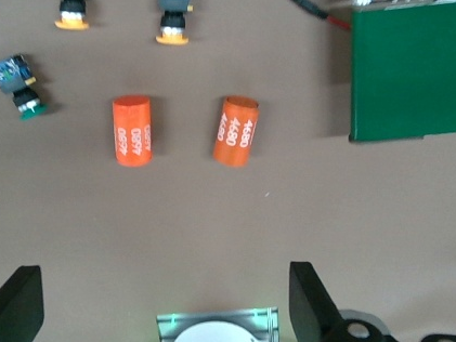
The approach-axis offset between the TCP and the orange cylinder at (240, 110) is 338 millimeters.
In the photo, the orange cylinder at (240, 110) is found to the right of the gripper.
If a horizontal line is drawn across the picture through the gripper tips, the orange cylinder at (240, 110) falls above it.
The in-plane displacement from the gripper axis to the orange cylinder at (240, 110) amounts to 64 millimeters to the right and 38 millimeters up.
